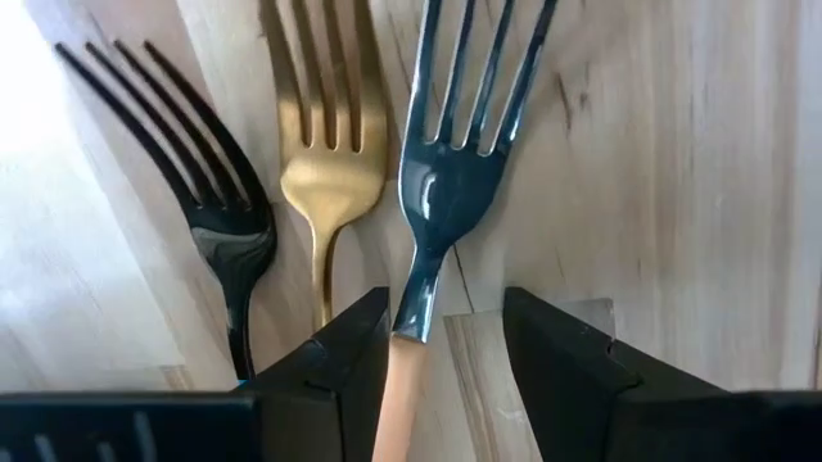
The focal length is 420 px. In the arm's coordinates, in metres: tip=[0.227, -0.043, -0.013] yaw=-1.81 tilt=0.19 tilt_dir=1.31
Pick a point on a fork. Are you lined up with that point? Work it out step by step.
Fork: at (332, 126)
Going straight down, the gripper lands at: (453, 300)
Gap right in the image ≈ -0.030 m
Gap up in the image ≈ 0.046 m
Image right, in the arm's axes = (cos(yaw), sin(yaw)) = (cos(-1.81), sin(-1.81)) = (-0.237, -0.972)
Image up, in the arm's axes = (-sin(yaw), cos(yaw)) = (0.972, -0.237)
Move = gap right × image right + gap up × image up = -0.030 × (-0.237, -0.972) + 0.046 × (0.972, -0.237) = (0.052, 0.018) m
Target = tip + move = (0.227, -0.043) + (0.052, 0.018) = (0.279, -0.025) m
Distance to move = √(0.052² + 0.018²) = 0.055 m
Lined up (within 0.02 m)? 0.055 ≥ 0.02, so no
